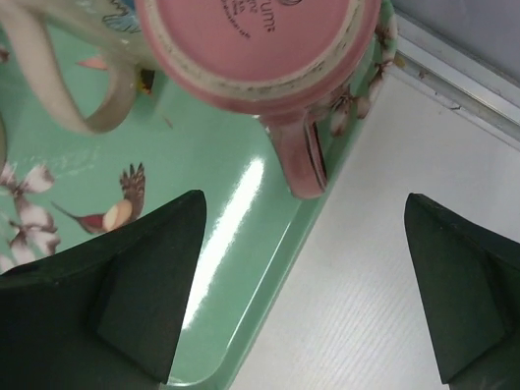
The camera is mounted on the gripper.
Prompt: Sweeping the gripper from the image's left edge toward its right edge, which object does it meet first, the handle at (x=25, y=27) or the pink mug at (x=259, y=9)?
Response: the handle

Prompt: Seen by the camera, which item is not farther left, the handle at (x=25, y=27) or the pink mug at (x=259, y=9)?
Response: the pink mug

